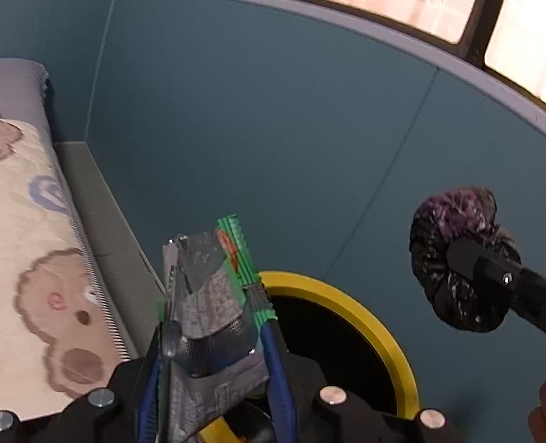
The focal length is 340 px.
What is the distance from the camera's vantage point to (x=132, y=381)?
3.12 inches

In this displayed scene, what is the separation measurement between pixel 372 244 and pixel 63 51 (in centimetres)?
154.9

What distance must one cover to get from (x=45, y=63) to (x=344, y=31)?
1.41 m

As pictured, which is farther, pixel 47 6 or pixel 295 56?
pixel 47 6

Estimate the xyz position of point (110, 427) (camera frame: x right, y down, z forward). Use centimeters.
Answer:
(-3.7, 4.9, 6.2)

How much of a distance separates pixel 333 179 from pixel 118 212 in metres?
0.98

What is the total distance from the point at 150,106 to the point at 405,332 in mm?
954

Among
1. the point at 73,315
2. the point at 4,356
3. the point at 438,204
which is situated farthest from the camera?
the point at 73,315

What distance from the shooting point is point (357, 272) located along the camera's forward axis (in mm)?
520

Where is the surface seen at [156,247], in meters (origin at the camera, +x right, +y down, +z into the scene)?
(-0.368, 0.080, 1.022)

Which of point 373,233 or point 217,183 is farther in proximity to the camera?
point 217,183

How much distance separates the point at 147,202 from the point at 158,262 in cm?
20.1

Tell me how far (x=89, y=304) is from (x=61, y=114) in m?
1.53

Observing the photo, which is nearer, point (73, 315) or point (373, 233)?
point (73, 315)

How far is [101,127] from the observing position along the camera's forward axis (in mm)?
1356

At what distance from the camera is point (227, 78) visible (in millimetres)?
707

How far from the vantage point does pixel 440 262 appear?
0.555 ft

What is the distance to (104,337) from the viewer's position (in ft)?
0.89

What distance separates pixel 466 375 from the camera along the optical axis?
1.261ft

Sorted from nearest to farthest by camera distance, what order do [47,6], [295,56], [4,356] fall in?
[4,356] → [295,56] → [47,6]

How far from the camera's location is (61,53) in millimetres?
1205

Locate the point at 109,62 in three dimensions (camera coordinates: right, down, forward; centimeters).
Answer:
(-69.0, -73.2, 125.7)

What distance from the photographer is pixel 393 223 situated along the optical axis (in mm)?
471
